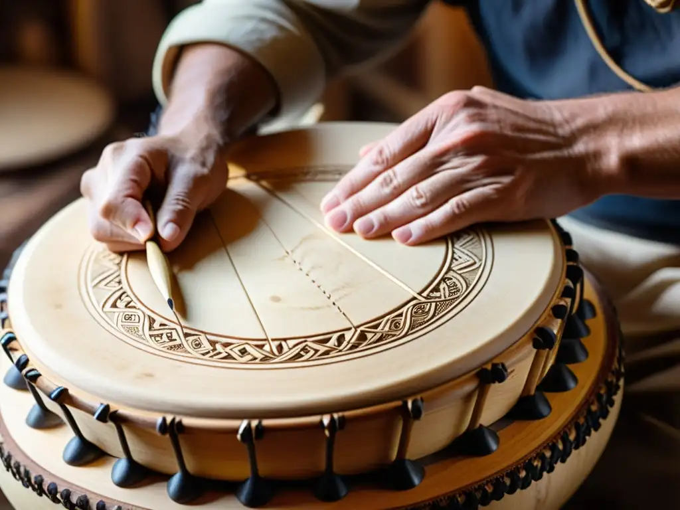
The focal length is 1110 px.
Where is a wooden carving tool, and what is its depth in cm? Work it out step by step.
Position in the image: (161, 266)
Edge pixels: (144, 201), (182, 336)
Size in the image = √((182 - 144)² + (336 - 201)²) = 140 px
Real size ≈ 9.5 cm
Distance from the camera = focal length · real size / size in the image = 1110 · 9.5 / 140 = 75.3 cm
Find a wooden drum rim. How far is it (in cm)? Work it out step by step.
Position in the image: (315, 376)
Edge pixels: (21, 343), (556, 299)
Size in the image = √((556 - 21)² + (343 - 299)²) = 537 px
Real size ≈ 33.1 cm
Distance from the camera = focal length · real size / size in the image = 1110 · 33.1 / 537 = 68.4 cm
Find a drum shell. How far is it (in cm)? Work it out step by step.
Position in the image: (305, 433)
Edge pixels: (57, 414), (509, 410)
Size in the image = √((509 - 57)² + (414 - 410)²) = 452 px
Real size ≈ 27.8 cm
Distance from the camera = focal length · real size / size in the image = 1110 · 27.8 / 452 = 68.3 cm
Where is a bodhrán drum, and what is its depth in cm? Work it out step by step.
Position in the image: (285, 323)
Edge pixels: (16, 335), (563, 315)
Size in the image = √((563 - 16)² + (335 - 315)²) = 547 px
Real size ≈ 35.2 cm
Distance from the camera = focal length · real size / size in the image = 1110 · 35.2 / 547 = 71.4 cm
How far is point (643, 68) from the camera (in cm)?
90.6
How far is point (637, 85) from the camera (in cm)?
90.1
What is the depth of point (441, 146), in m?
0.810
